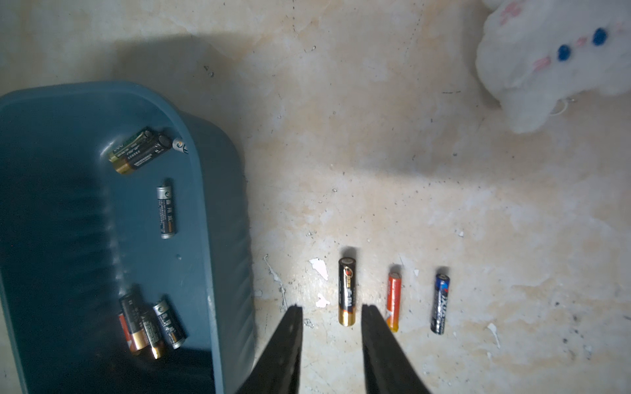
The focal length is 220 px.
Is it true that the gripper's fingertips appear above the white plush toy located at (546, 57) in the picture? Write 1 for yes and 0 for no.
0.
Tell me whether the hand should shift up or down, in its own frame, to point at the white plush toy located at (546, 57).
In gripper coordinates, the vertical direction toward the white plush toy located at (546, 57) is up.
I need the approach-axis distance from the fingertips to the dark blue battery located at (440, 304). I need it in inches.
Moving straight along its axis, the tool tip reaches the level of the dark blue battery located at (440, 304) after 2.1 in.
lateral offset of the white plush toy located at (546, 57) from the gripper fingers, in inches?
To be in line with the white plush toy located at (546, 57), the fingertips should slide 4.4 in to the right.
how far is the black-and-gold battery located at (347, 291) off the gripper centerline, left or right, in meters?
Seen from the wrist camera, the black-and-gold battery located at (347, 291) is offset from the fingertips by 0.015 m to the right.
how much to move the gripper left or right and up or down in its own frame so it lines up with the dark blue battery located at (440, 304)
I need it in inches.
Aligning the claw with the dark blue battery located at (440, 304) in the gripper's own frame takes 3.3 in to the right and 2.2 in down.
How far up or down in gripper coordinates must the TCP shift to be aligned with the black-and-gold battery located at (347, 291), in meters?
The gripper's vertical error to the black-and-gold battery located at (347, 291), expressed in its own frame, is 0.052 m down.
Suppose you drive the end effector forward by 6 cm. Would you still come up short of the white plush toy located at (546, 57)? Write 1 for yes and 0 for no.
1
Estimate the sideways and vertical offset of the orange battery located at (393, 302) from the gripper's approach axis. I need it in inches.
The alignment correction needed for the orange battery located at (393, 302) in gripper coordinates is 2.0 in to the right and 2.3 in down.
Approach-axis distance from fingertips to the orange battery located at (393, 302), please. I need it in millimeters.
The forward offset of the orange battery located at (393, 302) from the gripper's fingertips along the tool axis is 57 mm.
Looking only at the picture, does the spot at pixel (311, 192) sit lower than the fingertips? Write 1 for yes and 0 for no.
0.
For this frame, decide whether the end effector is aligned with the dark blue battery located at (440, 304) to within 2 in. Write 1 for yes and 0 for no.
0
